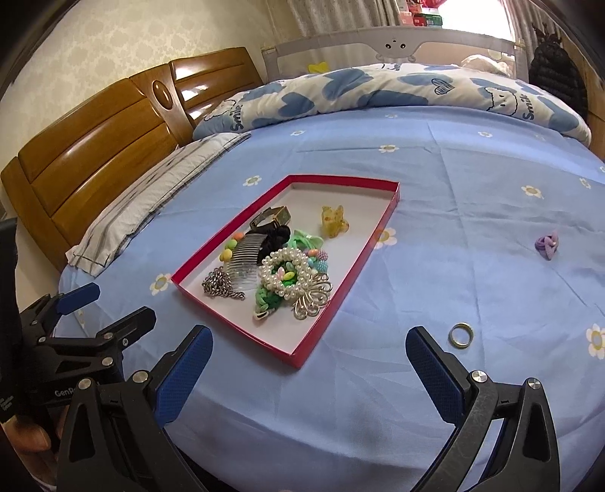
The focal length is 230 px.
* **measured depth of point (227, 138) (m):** 0.77
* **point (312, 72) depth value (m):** 1.29
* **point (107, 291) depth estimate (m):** 0.34
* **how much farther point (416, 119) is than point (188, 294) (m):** 0.34
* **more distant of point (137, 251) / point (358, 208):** point (137, 251)
